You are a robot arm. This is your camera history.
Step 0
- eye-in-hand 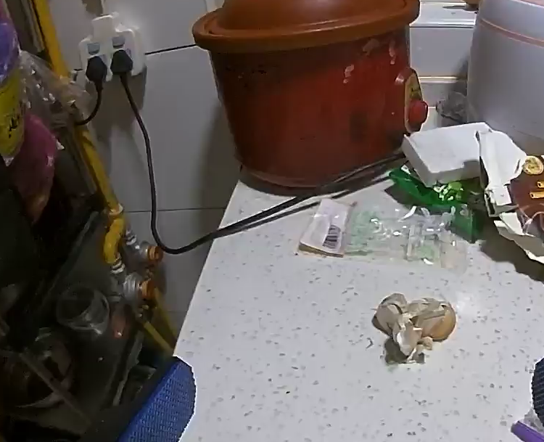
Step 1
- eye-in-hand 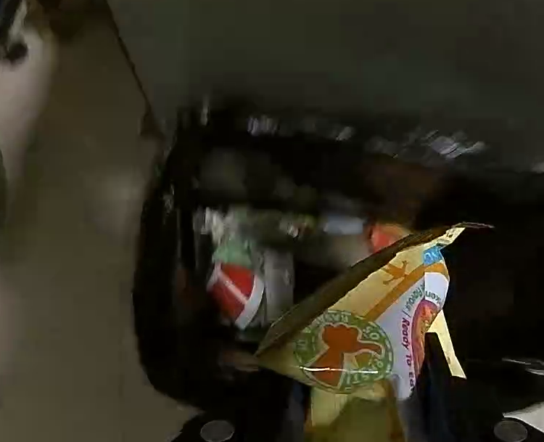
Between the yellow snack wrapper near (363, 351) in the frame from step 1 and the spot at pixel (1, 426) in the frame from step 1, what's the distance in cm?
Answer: 73.8
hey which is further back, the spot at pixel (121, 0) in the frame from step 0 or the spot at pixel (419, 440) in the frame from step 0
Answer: spot at pixel (121, 0) in the frame from step 0
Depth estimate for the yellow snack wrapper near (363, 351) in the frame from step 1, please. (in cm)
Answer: 9.2
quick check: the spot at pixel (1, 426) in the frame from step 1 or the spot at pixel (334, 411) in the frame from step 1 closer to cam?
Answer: spot at pixel (334, 411) in the frame from step 1
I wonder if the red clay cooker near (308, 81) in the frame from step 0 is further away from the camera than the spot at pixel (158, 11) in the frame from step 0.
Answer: No.
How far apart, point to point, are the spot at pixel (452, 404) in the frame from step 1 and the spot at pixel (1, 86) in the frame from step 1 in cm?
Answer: 85.8
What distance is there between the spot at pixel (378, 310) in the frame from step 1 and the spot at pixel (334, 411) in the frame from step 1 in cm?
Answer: 2.6
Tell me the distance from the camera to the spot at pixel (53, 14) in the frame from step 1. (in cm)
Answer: 69.5
